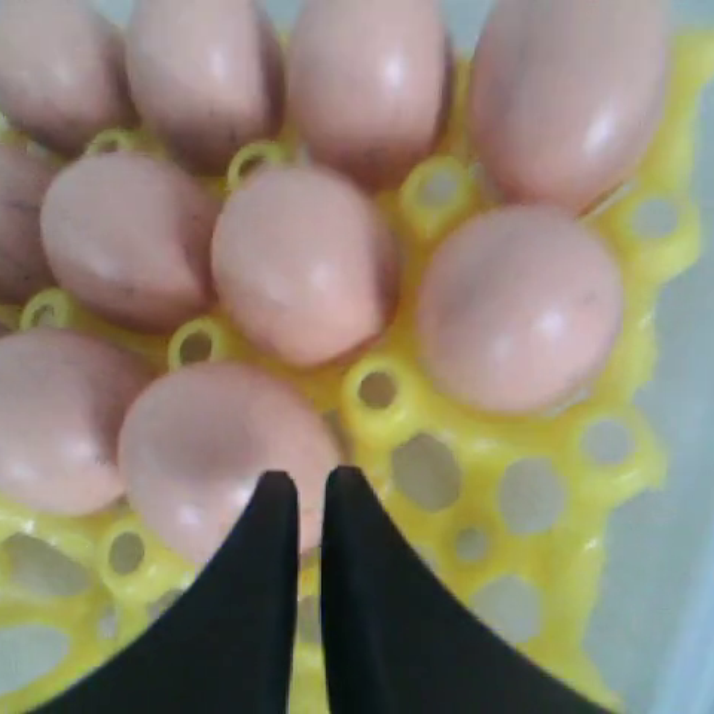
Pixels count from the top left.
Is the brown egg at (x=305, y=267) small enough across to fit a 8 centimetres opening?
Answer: yes
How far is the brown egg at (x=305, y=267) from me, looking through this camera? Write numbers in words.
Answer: fifteen centimetres
